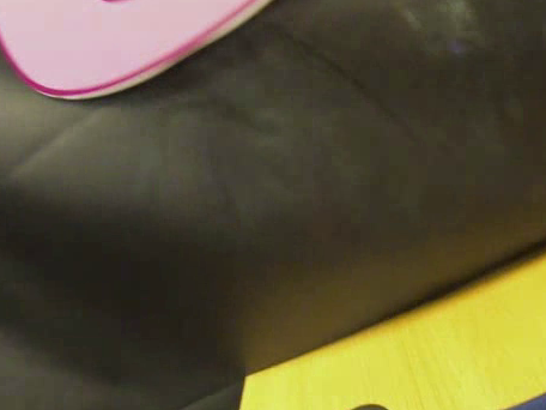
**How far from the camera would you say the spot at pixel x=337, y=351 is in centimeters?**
37.7

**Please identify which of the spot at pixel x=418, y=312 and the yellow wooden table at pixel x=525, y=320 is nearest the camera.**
yellow wooden table at pixel x=525, y=320

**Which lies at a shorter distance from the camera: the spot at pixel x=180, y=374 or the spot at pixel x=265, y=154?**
spot at pixel x=265, y=154

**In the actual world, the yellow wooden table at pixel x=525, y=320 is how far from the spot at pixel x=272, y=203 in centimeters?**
26.0

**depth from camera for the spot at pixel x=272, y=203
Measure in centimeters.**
35.6

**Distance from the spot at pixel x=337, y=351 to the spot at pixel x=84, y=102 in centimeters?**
38.7

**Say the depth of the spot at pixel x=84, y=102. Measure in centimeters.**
32.3

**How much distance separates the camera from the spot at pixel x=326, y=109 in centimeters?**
32.3

